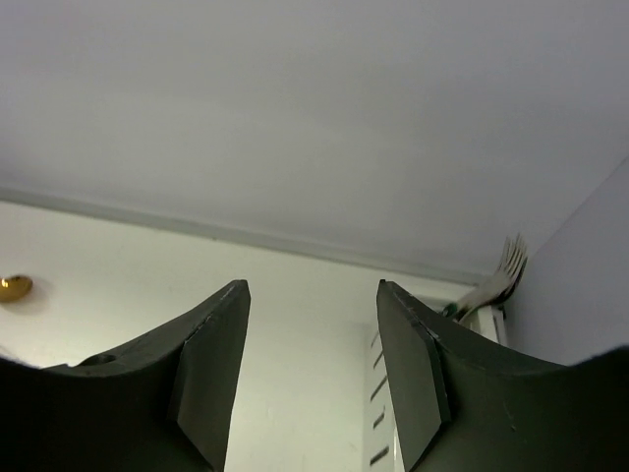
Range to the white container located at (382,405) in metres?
0.370

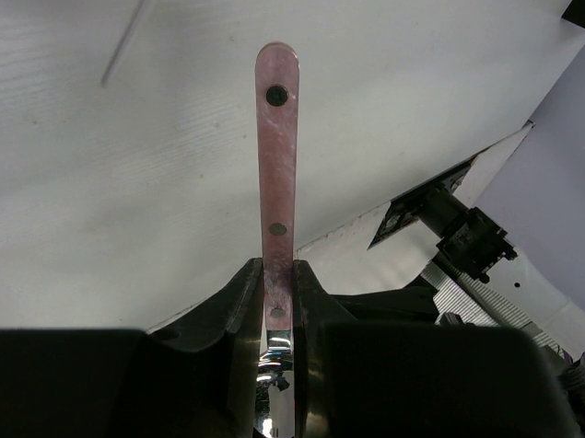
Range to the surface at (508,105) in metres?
0.524

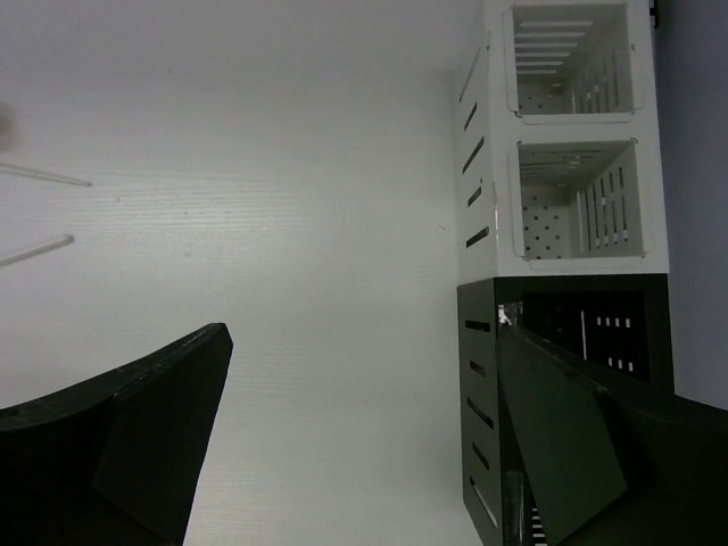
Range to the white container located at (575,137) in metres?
0.280

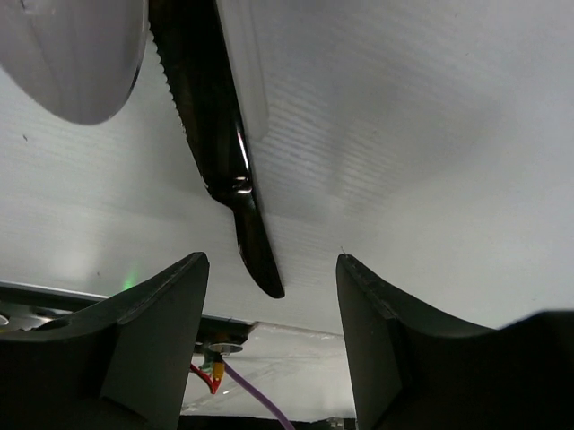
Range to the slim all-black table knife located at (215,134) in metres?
0.116

